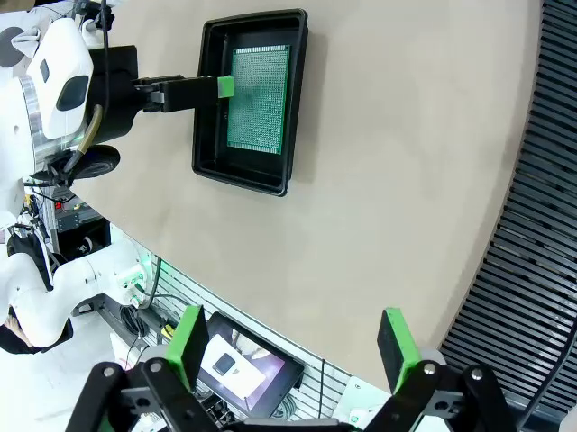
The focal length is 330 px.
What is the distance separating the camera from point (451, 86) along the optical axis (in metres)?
0.231

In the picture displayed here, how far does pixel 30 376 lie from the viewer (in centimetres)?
206.5

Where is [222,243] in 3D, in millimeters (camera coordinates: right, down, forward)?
(-90, 26, 435)

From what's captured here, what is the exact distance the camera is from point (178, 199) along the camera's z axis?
466 mm

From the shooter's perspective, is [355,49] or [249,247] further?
[249,247]

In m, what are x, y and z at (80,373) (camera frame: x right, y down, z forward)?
(-1.964, 1.417, 2.381)

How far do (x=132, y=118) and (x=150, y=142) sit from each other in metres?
0.229

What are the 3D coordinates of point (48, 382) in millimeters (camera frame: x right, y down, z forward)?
(-2207, 1460, 2116)

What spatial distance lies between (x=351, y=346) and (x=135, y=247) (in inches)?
27.29

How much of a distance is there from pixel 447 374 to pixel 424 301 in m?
0.212

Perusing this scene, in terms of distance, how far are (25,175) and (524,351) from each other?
1.510 ft

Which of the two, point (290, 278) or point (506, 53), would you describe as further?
point (290, 278)

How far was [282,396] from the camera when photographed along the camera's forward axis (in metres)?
0.564

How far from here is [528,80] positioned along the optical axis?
0.625 ft

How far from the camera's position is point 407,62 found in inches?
9.67

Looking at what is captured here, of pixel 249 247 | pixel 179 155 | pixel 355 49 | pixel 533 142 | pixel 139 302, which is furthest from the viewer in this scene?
pixel 139 302

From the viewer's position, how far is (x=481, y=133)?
0.747 ft

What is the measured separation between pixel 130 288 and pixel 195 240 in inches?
19.17

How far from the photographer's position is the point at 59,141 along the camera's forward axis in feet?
0.676

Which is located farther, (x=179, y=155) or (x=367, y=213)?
(x=179, y=155)

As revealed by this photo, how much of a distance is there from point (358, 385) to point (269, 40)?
0.556 meters

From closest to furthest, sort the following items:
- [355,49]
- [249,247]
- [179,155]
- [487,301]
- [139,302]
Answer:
[487,301], [355,49], [249,247], [179,155], [139,302]

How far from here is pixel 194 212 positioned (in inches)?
17.82
